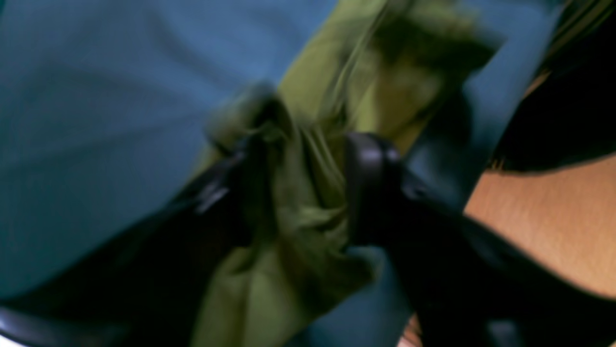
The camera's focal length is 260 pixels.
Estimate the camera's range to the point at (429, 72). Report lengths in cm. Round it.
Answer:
~22 cm
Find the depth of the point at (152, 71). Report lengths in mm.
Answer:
~248 mm
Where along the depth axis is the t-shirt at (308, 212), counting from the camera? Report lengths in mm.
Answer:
~201 mm
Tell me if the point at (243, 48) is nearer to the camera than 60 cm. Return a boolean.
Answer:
true
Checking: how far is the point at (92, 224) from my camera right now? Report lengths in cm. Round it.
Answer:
~21 cm
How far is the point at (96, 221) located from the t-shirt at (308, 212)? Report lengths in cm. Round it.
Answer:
~17 cm
